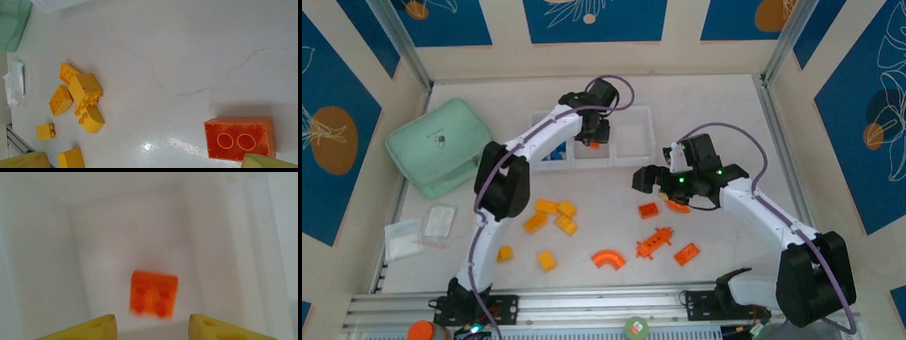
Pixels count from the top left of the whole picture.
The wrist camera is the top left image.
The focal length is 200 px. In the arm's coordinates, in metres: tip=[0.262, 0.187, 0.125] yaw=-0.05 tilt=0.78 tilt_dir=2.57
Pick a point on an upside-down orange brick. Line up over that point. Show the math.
Upside-down orange brick: at (240, 138)
Going straight down, the gripper lands at: (216, 123)
Gap right in the picture: about 0.019 m
Gap up in the picture: about -0.008 m
Picture right, in the arm's axes = (cos(yaw), sin(yaw)) = (cos(-0.05), sin(-0.05)) = (0.999, -0.050)
Picture up, in the arm's axes = (-sin(yaw), cos(yaw)) = (0.050, 0.999)
Move = gap right * picture right + gap up * picture up = 0.019 * (0.999, -0.050) + (-0.008) * (0.050, 0.999) = (0.019, -0.009) m
New position = tip + move = (0.262, 0.187) + (0.019, -0.009) = (0.281, 0.178) m
Length of the move = sqrt(0.019^2 + (-0.009)^2) = 0.021 m
Lined up already (within 0.02 m)? 0.021 >= 0.02, so no
